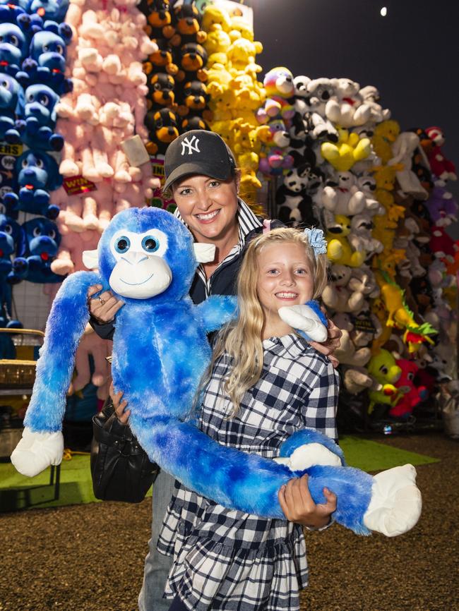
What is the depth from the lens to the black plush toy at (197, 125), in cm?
334.8
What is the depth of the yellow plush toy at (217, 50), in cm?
357.2
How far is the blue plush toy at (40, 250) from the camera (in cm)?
298.2
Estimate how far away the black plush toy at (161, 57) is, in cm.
328.5
